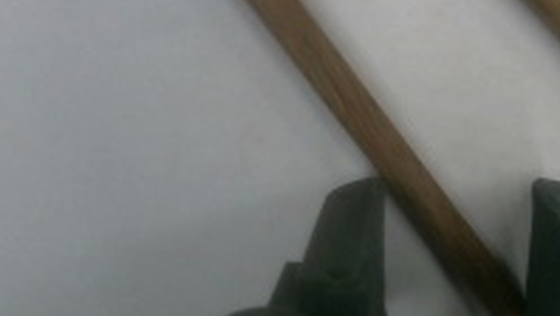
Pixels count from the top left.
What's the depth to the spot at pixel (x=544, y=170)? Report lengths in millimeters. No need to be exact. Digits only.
103

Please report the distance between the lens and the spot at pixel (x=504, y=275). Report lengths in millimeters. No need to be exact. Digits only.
105

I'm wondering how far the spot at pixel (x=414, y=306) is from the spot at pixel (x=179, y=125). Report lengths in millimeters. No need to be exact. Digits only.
52

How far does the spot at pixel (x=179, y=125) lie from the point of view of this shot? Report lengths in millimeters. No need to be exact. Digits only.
111

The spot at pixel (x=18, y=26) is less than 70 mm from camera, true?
Nope

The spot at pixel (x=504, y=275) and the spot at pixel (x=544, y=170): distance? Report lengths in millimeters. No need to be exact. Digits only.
20

